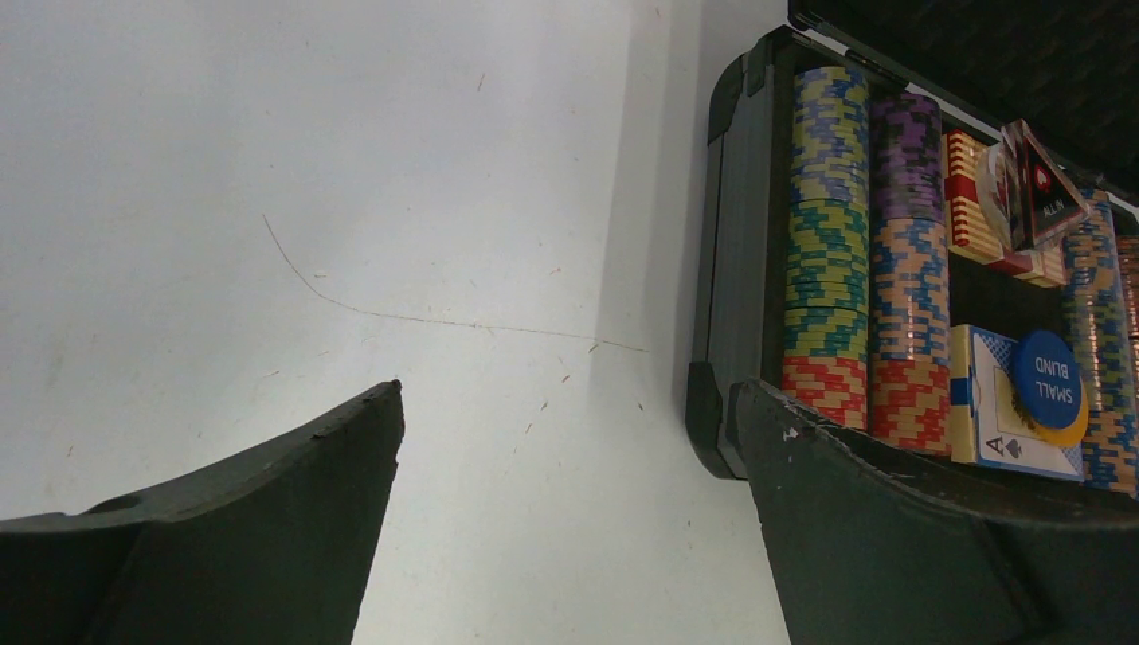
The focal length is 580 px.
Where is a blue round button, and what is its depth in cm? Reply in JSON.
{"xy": [1045, 370], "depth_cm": 28.0}
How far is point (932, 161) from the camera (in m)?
0.272
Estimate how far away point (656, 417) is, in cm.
26.3
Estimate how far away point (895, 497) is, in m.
0.076
